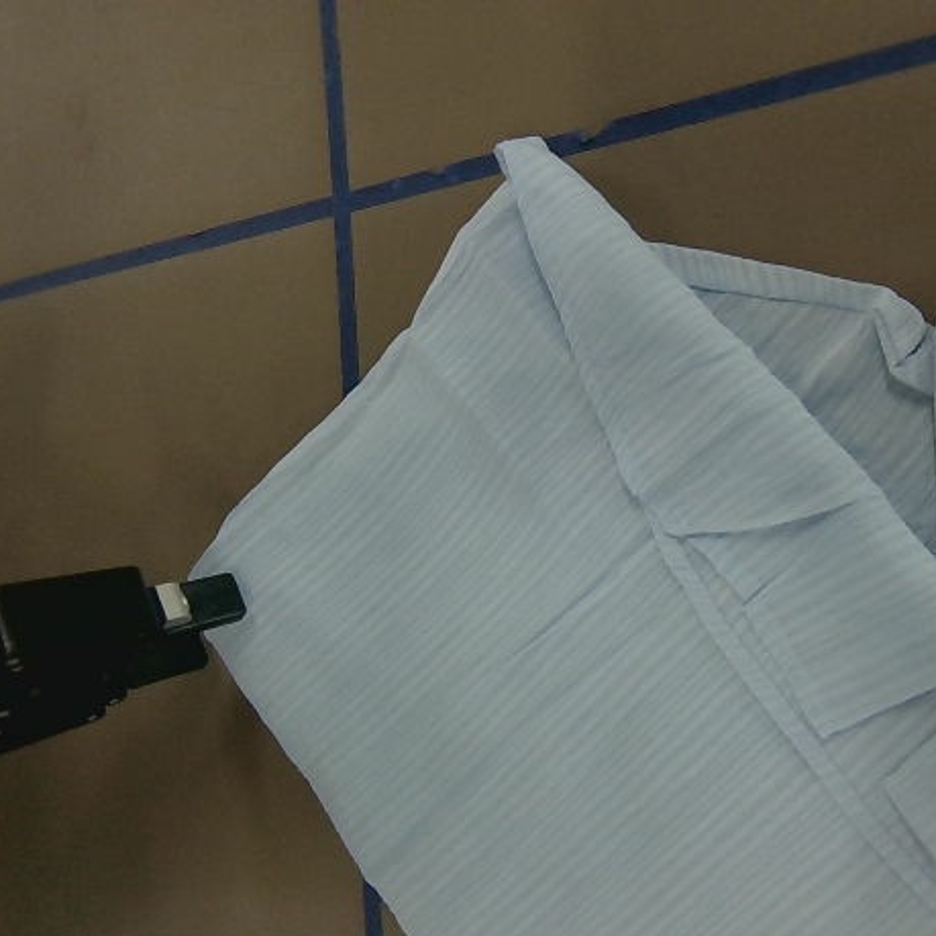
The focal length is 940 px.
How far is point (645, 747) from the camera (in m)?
0.37
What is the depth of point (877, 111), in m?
0.34
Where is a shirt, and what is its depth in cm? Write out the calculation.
Pixel: (625, 682)
Endpoints: (402, 922), (929, 496)
Size in pixels = sqrt((929 - 402)^2 + (922 - 496)^2) = 678 px
Physical size: about 27.4 cm
Distance from the camera = focal length * physical size / size in pixels = 940 * 27.4 / 678 = 38.0 cm
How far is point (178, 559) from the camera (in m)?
0.48
